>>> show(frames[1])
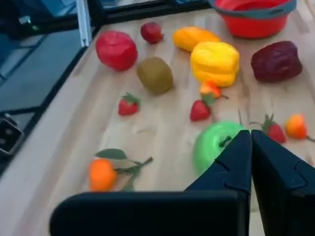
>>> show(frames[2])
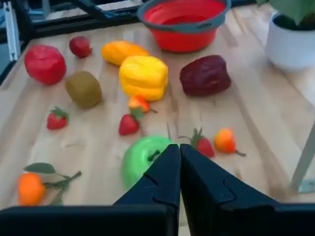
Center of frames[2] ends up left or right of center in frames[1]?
Right
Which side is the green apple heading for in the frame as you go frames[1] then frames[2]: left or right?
Left
